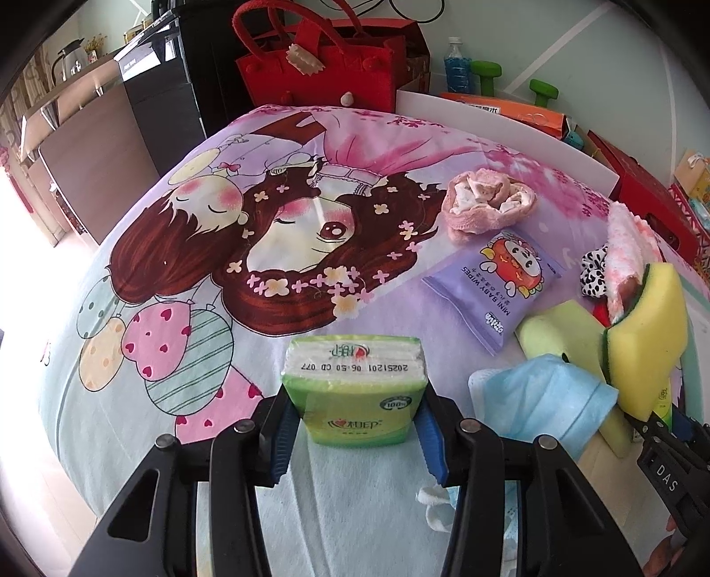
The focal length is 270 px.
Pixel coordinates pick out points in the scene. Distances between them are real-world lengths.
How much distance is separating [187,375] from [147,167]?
81.6 cm

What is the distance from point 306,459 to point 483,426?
0.089 m

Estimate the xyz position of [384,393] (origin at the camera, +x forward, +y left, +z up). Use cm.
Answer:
(8.8, -1.0, -2.9)

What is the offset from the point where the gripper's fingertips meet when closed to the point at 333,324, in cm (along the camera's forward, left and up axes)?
(2.8, 1.2, 2.4)

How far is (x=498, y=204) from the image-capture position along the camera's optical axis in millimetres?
180

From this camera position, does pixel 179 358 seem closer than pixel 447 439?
No

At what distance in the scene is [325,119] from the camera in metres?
0.319

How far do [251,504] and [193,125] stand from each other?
0.630 meters

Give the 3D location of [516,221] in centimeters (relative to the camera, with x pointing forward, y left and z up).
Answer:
(16.7, -11.8, 6.1)

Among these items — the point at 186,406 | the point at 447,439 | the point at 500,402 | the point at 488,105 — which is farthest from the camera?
the point at 488,105

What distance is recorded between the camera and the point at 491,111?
0.324 metres

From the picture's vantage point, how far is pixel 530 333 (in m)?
0.138

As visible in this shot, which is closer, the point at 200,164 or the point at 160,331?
the point at 160,331

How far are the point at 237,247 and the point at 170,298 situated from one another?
66 mm

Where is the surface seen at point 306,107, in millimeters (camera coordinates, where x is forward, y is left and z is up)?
(358, 78, 325)

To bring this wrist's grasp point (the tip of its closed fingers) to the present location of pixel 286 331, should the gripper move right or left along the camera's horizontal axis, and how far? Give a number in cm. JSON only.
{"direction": "left", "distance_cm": 3.9}

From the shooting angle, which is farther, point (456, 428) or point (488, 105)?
point (488, 105)

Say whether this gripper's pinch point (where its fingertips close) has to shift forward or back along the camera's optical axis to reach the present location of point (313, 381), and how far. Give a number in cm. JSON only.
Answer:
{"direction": "back", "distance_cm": 4.1}

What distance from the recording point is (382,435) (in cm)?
11.2

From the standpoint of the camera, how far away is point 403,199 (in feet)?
0.722

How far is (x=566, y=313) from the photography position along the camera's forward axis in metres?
0.152

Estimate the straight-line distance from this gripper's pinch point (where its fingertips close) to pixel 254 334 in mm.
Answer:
68

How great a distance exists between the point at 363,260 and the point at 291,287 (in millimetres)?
51

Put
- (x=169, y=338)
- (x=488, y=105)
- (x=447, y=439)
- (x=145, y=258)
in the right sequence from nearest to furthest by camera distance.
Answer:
(x=447, y=439) → (x=169, y=338) → (x=145, y=258) → (x=488, y=105)

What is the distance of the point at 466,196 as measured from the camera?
189 millimetres

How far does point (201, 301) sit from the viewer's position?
0.552ft

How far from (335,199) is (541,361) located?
192mm
